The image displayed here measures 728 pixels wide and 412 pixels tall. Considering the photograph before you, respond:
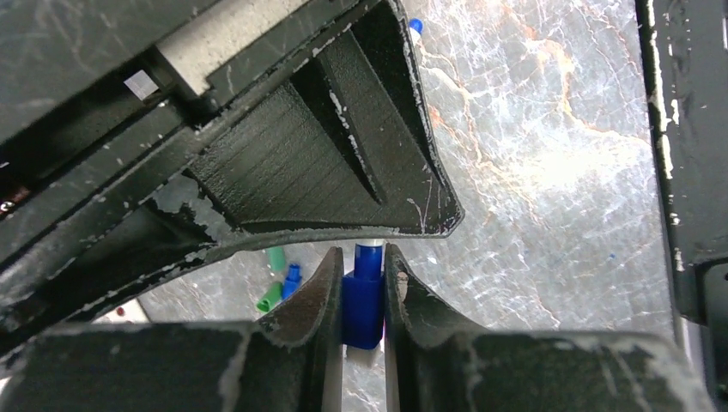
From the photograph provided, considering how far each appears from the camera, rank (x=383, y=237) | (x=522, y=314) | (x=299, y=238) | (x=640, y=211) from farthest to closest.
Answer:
(x=522, y=314)
(x=640, y=211)
(x=383, y=237)
(x=299, y=238)

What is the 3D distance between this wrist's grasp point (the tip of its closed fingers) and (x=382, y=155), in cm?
5.5

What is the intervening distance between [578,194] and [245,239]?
25.1 centimetres

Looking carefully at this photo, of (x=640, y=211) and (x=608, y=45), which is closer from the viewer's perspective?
(x=608, y=45)

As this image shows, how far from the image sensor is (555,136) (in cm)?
25.2

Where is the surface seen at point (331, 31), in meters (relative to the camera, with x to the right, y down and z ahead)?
(-0.007, -0.032, 0.068)

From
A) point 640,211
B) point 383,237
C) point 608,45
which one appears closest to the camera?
point 383,237

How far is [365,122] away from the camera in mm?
99

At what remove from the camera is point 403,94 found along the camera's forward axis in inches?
3.98

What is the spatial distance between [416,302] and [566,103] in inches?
8.59

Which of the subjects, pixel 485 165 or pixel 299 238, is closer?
pixel 299 238

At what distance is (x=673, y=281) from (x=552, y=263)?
85mm

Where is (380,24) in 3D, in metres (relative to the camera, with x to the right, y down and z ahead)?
(0.003, -0.043, 0.087)

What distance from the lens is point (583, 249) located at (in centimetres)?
26.8

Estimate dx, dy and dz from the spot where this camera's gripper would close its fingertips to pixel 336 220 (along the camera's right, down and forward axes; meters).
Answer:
(-0.007, -0.015, -0.050)

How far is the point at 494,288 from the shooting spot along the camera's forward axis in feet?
0.93

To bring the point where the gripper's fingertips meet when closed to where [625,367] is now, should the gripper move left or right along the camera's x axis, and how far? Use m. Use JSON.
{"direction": "right", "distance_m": 0.024}

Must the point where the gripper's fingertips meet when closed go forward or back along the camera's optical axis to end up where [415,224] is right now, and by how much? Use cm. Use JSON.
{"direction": "back", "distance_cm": 3.2}

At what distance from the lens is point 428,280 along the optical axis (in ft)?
0.95

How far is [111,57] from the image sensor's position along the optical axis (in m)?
0.04

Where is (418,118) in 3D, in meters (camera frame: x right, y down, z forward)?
(0.014, -0.025, 0.106)

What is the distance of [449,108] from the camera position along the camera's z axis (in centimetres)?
25.6

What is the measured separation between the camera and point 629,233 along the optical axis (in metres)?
0.26

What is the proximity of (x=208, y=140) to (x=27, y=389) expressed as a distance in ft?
0.13

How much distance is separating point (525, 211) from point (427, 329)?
220mm

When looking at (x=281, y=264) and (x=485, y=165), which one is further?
(x=281, y=264)

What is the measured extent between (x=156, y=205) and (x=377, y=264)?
7.1 cm
